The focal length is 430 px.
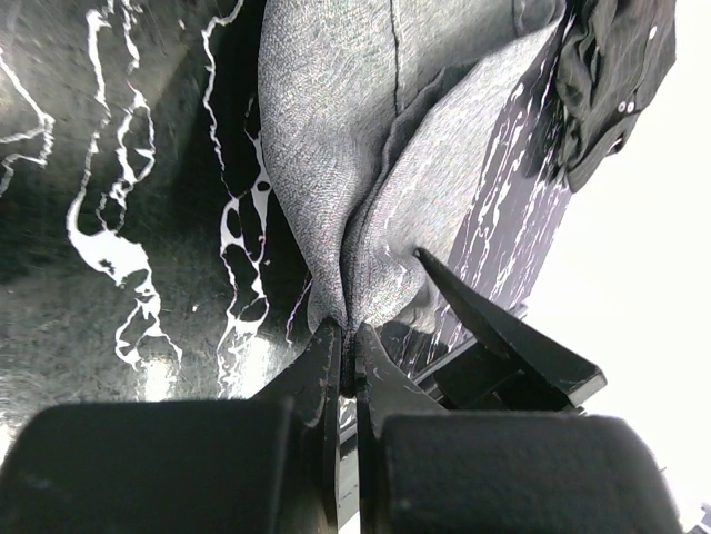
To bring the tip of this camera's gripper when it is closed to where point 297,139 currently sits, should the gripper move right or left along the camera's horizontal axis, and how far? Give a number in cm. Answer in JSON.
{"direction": "left", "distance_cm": 2.1}

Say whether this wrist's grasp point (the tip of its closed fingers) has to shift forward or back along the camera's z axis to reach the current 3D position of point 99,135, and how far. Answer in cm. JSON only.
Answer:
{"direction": "back", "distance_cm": 2.7}

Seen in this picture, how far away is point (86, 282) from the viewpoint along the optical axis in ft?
0.447

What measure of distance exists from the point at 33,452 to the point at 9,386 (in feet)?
0.429

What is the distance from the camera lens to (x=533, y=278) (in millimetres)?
788

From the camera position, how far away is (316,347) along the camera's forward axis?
11.1cm

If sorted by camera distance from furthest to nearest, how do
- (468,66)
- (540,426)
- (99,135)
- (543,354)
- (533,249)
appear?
(533,249)
(468,66)
(543,354)
(99,135)
(540,426)

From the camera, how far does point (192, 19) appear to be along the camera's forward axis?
0.425 ft

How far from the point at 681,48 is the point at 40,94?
0.879 m

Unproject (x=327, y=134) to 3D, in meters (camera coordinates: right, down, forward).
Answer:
(-0.012, -0.057, 0.179)

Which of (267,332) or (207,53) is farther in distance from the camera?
(267,332)

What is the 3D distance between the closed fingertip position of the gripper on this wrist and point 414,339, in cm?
26.9

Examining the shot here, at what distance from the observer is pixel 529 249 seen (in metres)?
0.660

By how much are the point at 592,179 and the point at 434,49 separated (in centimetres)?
67.3

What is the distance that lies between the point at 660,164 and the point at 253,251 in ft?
2.569

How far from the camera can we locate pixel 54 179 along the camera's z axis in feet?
0.387

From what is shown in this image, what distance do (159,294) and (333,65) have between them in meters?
0.113

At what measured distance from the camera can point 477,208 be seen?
399mm

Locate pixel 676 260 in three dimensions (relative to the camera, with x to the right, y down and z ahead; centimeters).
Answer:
(54.4, -1.7, 73.1)

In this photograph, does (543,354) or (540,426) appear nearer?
(540,426)

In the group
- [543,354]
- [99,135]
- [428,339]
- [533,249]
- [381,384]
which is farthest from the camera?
[533,249]

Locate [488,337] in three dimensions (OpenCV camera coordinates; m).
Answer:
(0.075, 0.038, 0.248)

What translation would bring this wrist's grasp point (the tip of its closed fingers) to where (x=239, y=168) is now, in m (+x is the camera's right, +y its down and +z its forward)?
(-0.043, -0.059, 0.017)

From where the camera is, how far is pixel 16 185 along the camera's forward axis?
0.366ft

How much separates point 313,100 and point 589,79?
0.392m

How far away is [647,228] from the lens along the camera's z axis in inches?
29.33
